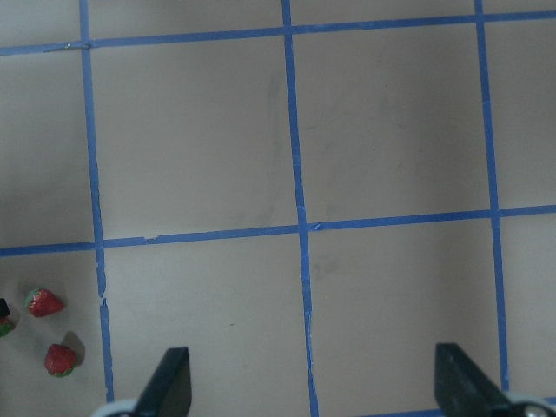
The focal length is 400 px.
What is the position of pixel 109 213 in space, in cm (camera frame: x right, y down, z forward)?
(-20.2, 0.4, 48.0)

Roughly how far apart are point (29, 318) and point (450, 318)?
0.507 metres

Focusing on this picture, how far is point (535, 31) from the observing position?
0.488 m

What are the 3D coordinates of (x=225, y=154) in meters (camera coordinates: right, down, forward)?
(-0.064, -0.066, 0.482)

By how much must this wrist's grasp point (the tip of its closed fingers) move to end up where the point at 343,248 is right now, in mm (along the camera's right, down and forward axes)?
(65, -11, 328)

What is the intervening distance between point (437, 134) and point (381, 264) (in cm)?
17.1

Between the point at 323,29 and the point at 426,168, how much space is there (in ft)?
0.683

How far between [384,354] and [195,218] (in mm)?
283

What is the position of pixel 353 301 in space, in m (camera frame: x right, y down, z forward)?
(0.089, 0.111, 0.490)

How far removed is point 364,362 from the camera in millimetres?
491

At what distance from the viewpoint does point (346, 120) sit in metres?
0.485

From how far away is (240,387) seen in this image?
48.8cm

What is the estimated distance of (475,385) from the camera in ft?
0.380

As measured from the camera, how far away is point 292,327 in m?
0.488

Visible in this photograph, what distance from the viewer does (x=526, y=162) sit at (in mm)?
491

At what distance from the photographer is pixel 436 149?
488 millimetres

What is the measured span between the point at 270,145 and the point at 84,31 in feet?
0.844

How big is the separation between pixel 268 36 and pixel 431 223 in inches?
11.77

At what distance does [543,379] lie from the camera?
19.58 inches

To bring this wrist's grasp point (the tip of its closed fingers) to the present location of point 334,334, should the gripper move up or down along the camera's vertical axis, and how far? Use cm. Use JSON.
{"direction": "down", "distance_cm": 9.3}

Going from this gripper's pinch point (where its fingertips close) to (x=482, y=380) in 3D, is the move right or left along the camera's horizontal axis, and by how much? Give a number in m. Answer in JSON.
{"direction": "right", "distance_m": 0.047}

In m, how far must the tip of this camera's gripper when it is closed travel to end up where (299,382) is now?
0.363
